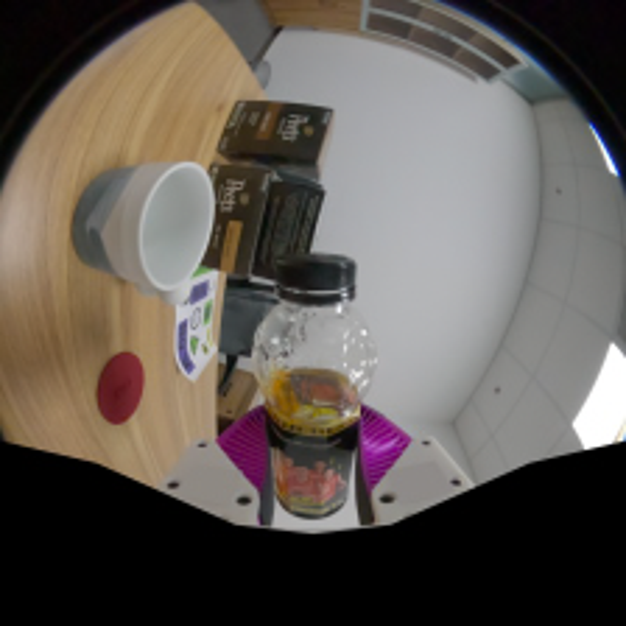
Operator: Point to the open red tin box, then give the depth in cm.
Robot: not in view
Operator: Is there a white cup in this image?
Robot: yes
